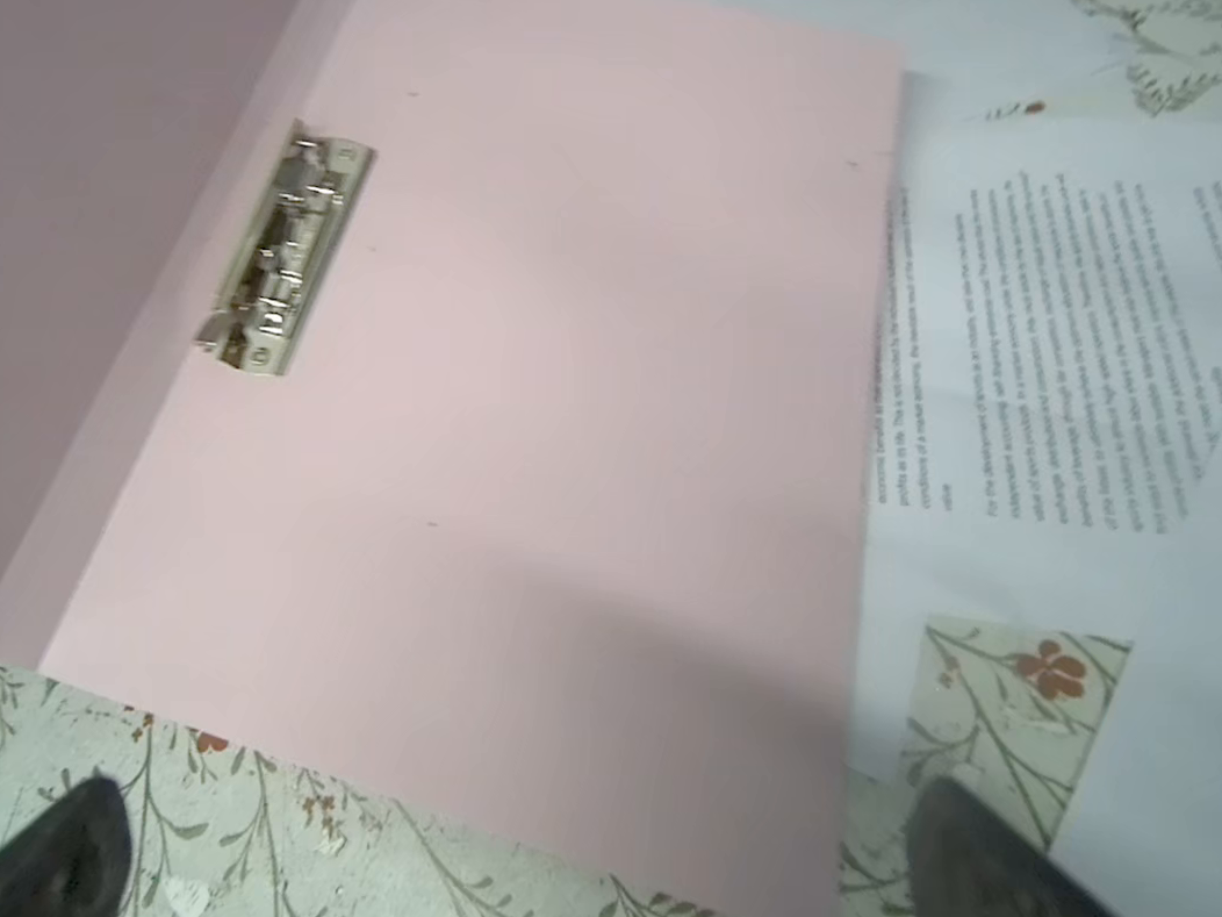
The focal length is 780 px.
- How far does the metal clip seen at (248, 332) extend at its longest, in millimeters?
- 88 millimeters.
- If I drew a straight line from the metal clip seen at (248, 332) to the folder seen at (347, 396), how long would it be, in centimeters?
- 4.2 centimeters.
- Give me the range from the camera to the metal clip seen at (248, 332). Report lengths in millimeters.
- 264 millimeters.
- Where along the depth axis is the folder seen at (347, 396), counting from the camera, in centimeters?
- 25.4 centimeters.
